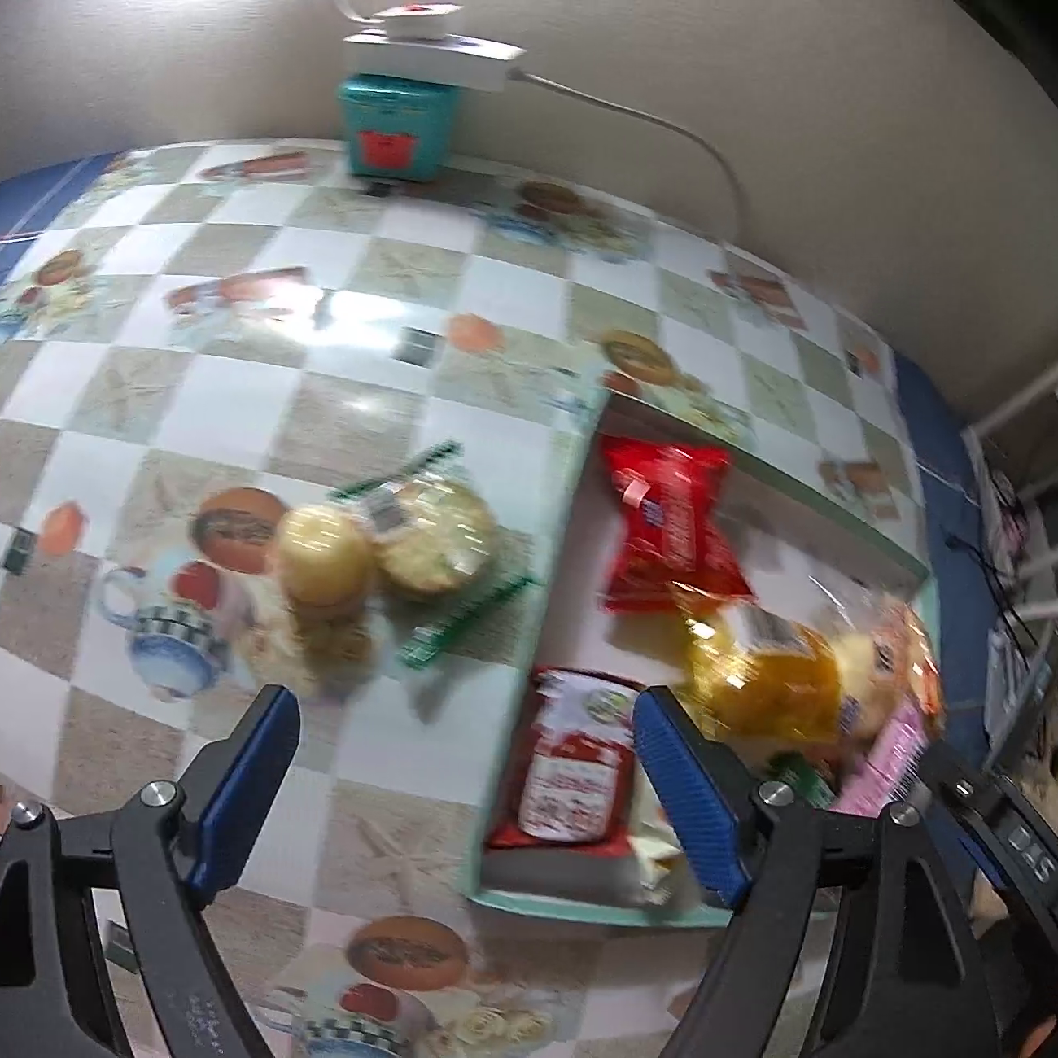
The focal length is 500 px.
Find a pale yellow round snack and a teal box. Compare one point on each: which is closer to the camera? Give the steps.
Pale yellow round snack: pixel (444, 545), depth ≈ 19.3 cm
Teal box: pixel (381, 137), depth ≈ 25.9 cm
Compare the depths: 19.3 < 25.9
Answer: pale yellow round snack
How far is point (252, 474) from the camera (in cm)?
21.7
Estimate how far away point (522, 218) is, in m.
0.304
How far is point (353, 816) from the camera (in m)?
0.181
